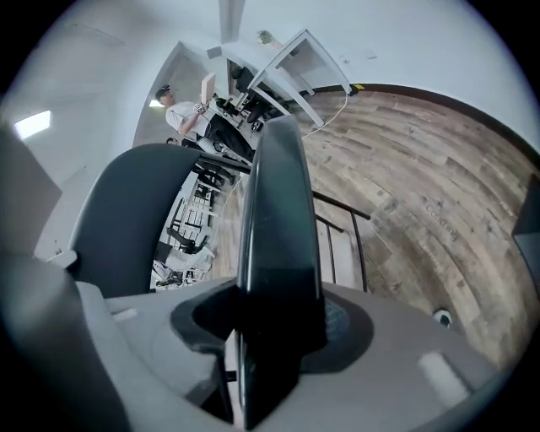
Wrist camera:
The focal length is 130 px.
please estimate depth for point column 386, row 197
[meters] Digits only.
0.54
Check if point column 208, row 213 is closer to camera than point column 213, row 123. (yes/no)
no
How long would a straight line from point column 341, row 251 to point column 178, row 126 be? [meters] Digits only.
2.14
If I'm looking through this camera, how far away is point column 346, row 213? [meters] Digits only.
0.71
How much distance separates the camera from point column 341, row 251? [meters] Digits only.
0.66
